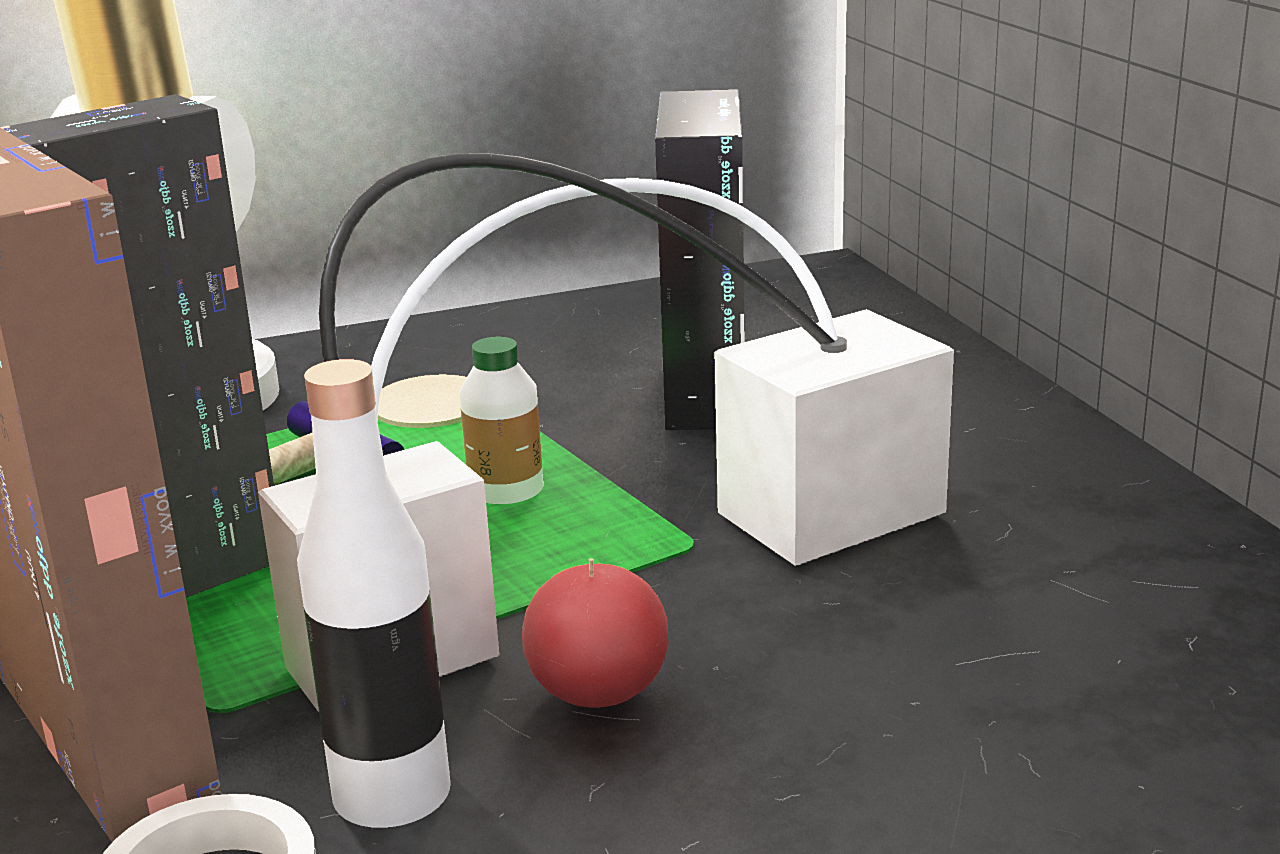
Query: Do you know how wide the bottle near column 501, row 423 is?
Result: I'd say 2 inches.
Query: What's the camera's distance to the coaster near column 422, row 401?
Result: 49 inches.
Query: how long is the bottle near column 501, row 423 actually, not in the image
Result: Best guess, 5 inches.
